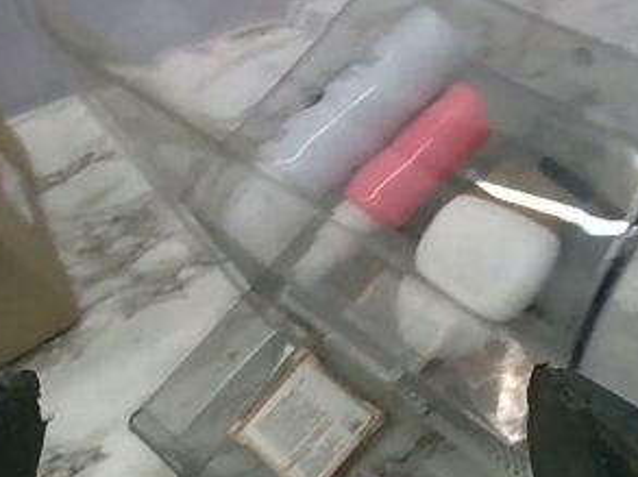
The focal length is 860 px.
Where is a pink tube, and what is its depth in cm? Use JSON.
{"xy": [416, 153], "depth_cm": 42.7}
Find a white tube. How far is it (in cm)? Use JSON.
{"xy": [358, 96], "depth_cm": 43.6}
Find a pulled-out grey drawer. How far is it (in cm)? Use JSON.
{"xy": [194, 408], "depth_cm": 55.7}
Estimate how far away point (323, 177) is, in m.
0.425
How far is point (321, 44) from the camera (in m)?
0.443
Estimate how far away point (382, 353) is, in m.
0.379
